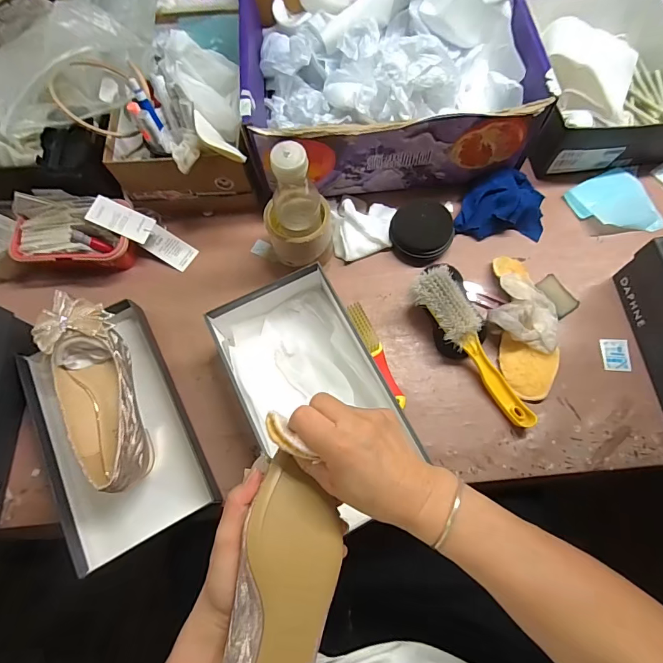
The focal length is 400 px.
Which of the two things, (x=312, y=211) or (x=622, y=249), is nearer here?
(x=312, y=211)

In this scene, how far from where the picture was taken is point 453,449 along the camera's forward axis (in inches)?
19.42

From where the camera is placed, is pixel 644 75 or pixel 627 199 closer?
pixel 627 199

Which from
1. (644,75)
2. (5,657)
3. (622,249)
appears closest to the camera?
(622,249)

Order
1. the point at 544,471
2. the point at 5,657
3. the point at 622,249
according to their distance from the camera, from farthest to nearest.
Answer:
the point at 5,657
the point at 622,249
the point at 544,471

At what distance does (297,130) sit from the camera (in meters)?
0.503

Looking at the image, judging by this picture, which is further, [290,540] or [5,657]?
[5,657]

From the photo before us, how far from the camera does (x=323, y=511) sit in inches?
12.63

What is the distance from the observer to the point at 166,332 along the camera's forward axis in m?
0.593

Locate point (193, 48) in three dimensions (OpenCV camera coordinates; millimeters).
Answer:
(-181, -373, 544)

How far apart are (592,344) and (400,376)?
26.9 centimetres

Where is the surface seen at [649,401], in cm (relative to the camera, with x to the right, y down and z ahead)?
(40.9, 9.0, 49.1)

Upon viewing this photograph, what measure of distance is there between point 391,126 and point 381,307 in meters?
0.232

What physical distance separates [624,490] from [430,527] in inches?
31.76

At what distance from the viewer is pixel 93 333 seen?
0.503m

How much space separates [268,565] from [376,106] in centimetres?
51.4

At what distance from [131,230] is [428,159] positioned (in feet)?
1.423

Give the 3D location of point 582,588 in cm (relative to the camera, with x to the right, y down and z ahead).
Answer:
(16.6, 17.0, 25.2)

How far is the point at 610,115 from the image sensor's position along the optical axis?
541 millimetres

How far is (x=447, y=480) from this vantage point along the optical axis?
29.9 centimetres

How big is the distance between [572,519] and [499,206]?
0.796m

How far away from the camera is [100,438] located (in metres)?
0.494

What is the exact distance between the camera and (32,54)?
1.909 ft
